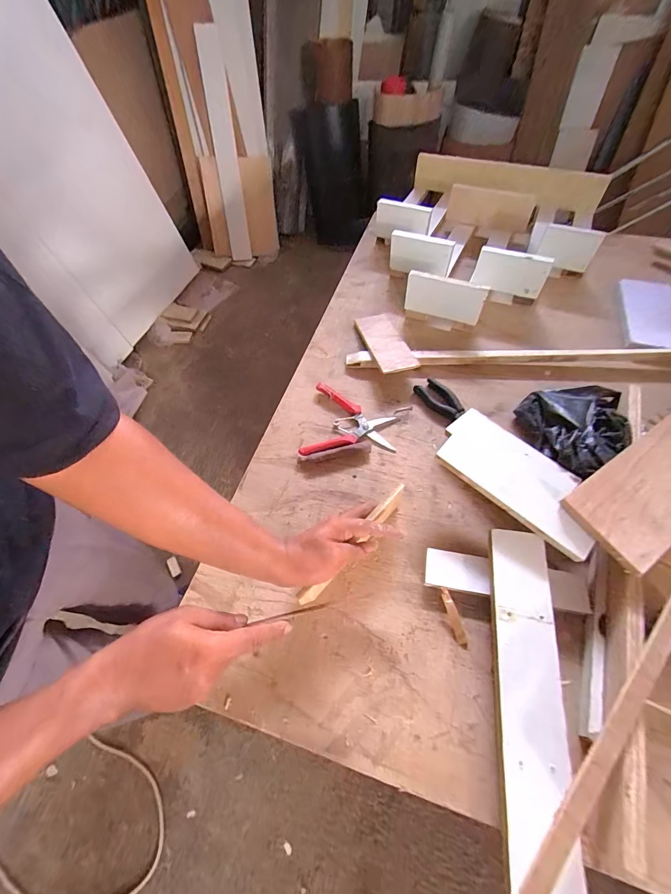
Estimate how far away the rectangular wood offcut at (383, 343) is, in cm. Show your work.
Endpoints: (368, 316), (403, 372)
Physical size ≈ 13.1 cm
Size in the image = √((403 - 368)² + (372 - 316)²) = 66 px
Focal length ≈ 350 px
Depth = focal length · physical size / size in the image = 350 · 13.1 / 66 = 69.5 cm
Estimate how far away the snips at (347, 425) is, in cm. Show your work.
Endpoints: (317, 383), (410, 410)
Physical size ≈ 17.1 cm
Size in the image = √((410 - 317)² + (410 - 383)²) = 97 px
Depth = focal length · physical size / size in the image = 350 · 17.1 / 97 = 61.7 cm
